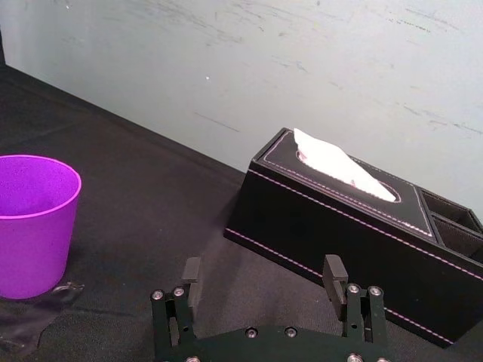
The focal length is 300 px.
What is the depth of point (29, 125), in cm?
37.1
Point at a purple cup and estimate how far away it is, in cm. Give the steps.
Position in the image: (39, 186)
Edges: (40, 157), (40, 293)
Apparent size = 293 − 157 = 136 px
Physical size ≈ 9.3 cm
Depth = focal length × physical size ÷ apparent size = 300 × 9.3 ÷ 136 = 20.5 cm
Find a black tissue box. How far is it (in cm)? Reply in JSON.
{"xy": [415, 245], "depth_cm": 24.4}
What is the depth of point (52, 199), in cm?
21.7
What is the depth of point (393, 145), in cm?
58.9
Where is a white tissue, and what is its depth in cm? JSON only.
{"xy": [322, 156], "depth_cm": 29.6}
